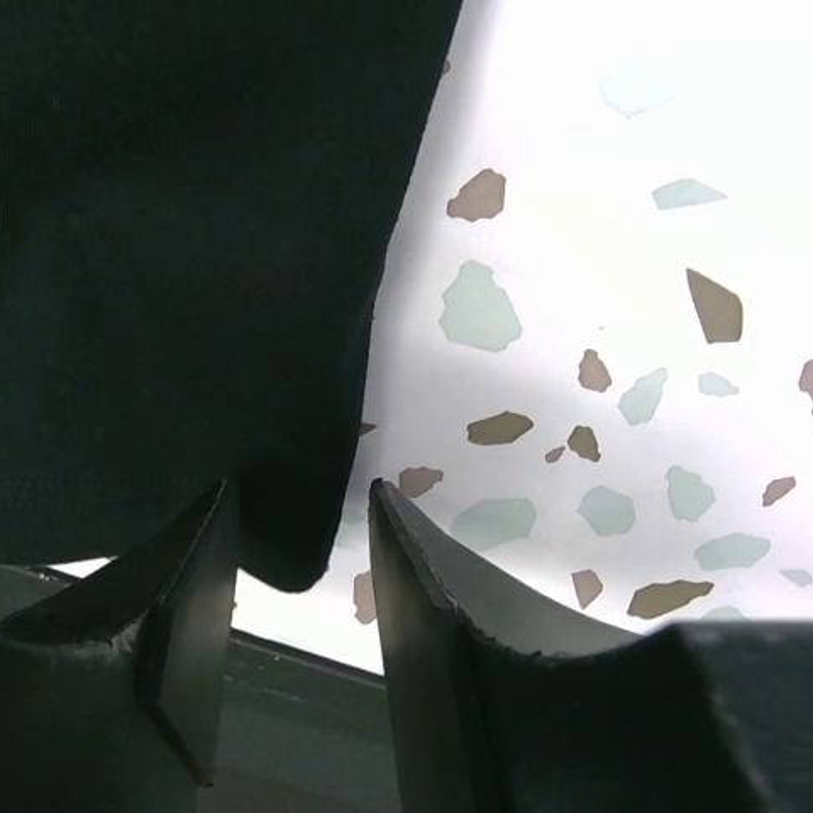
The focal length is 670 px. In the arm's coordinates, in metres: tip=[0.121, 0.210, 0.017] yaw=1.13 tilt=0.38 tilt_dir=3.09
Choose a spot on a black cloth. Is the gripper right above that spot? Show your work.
Black cloth: pixel (70, 244)
Going straight down, the gripper lands at: (302, 493)
Offset right in the image ≈ -0.045 m
Offset up in the image ≈ 0.055 m
Image right, in the arm's axes = (cos(yaw), sin(yaw)) = (cos(1.13), sin(1.13)) = (0.427, 0.904)
Image up, in the arm's axes = (-sin(yaw), cos(yaw)) = (-0.904, 0.427)
Move = offset right × image right + offset up × image up = -0.045 × (0.427, 0.904) + 0.055 × (-0.904, 0.427) = (-0.069, -0.017) m
New position = tip + move = (0.121, 0.210) + (-0.069, -0.017) = (0.052, 0.193) m
Length of the move = √((-0.069)² + (-0.017)²) = 0.071 m
Lined up (within 0.02 m)? 0.071 ≥ 0.02, so no
